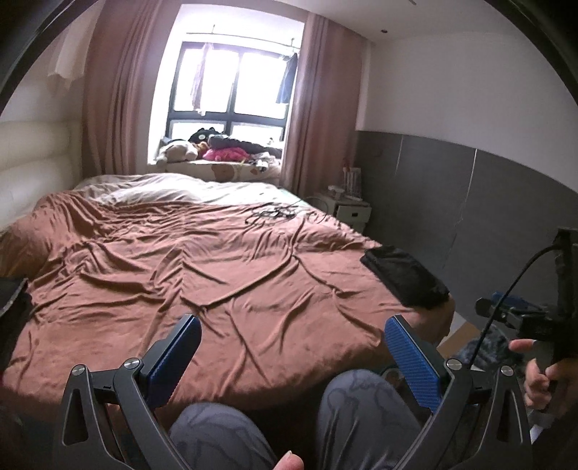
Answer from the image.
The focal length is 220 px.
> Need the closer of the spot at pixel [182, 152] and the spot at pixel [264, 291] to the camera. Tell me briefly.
the spot at pixel [264, 291]
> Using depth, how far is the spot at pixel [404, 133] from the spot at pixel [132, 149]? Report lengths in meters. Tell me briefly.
approx 2.19m
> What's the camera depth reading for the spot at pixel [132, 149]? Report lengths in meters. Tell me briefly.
Close to 1.27m.
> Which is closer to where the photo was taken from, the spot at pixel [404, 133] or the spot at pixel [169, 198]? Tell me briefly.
The spot at pixel [169, 198] sits closer.
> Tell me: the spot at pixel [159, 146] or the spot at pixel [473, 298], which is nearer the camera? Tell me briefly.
The spot at pixel [473, 298].
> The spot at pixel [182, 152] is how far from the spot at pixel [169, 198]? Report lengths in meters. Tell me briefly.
Approximately 0.77m.
